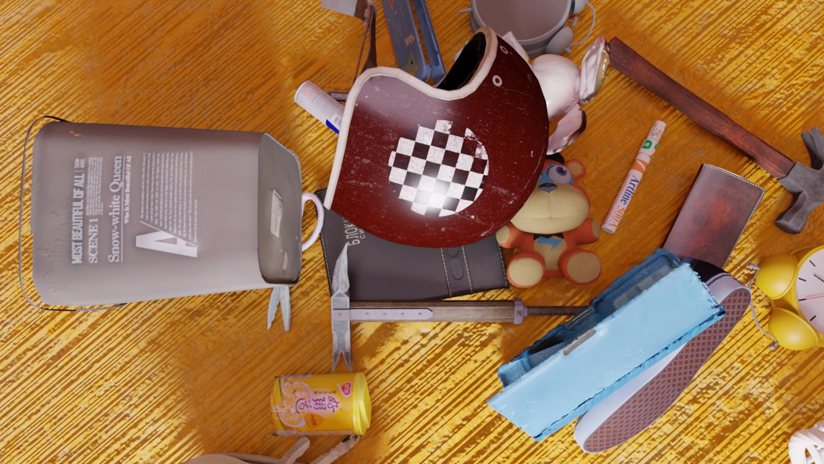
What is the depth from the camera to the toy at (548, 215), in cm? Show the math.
Opposite edges: (548, 158), (548, 277)
Real size parallel to the image plane: about 13.2 cm
Apparent size = 277 - 158 = 119 px
Focal length: about 590 px
Distance from the camera = focal length * real size / apparent size = 590 * 13.2 / 119 = 65.4 cm
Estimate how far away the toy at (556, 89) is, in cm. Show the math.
Opposite edges: (506, 33), (558, 152)
Real size parallel to the image plane: about 15.2 cm
Apparent size = sqrt((558 - 506)^2 + (152 - 33)^2) = 130 px
Distance from the camera = focal length * real size / apparent size = 590 * 15.2 / 130 = 69.0 cm
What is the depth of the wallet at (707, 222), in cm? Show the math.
Opposite edges: (724, 169), (681, 259)
Real size parallel to the image plane: about 11.2 cm
Apparent size = sqrt((724 - 681)^2 + (259 - 169)^2) = 100 px
Distance from the camera = focal length * real size / apparent size = 590 * 11.2 / 100 = 66.1 cm
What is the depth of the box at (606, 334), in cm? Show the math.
Opposite edges: (505, 418), (698, 277)
Real size parallel to the image plane: about 23.8 cm
Apparent size = sqrt((698 - 505)^2 + (418 - 277)^2) = 239 px
Distance from the camera = focal length * real size / apparent size = 590 * 23.8 / 239 = 58.8 cm
